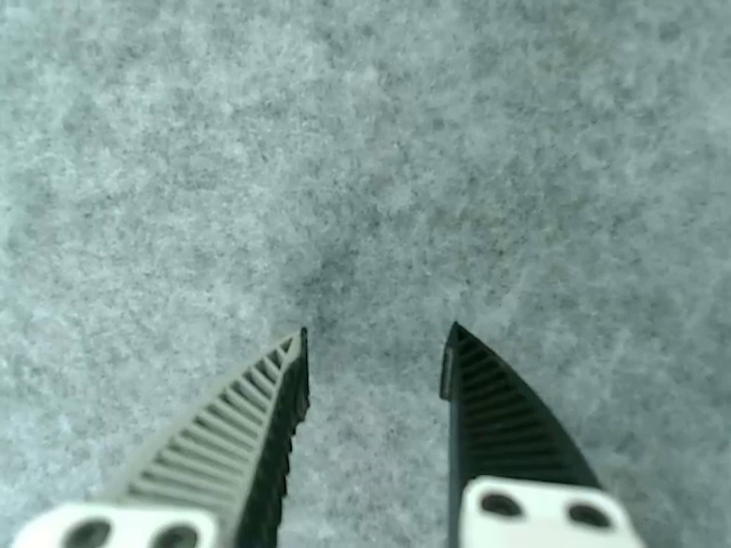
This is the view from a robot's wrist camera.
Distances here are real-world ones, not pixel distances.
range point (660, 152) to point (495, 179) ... 40 millimetres.
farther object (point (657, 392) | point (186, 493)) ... Point (657, 392).
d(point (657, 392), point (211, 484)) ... 111 millimetres.
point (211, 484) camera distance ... 80 millimetres.
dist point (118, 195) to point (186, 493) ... 76 millimetres.
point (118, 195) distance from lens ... 124 millimetres.
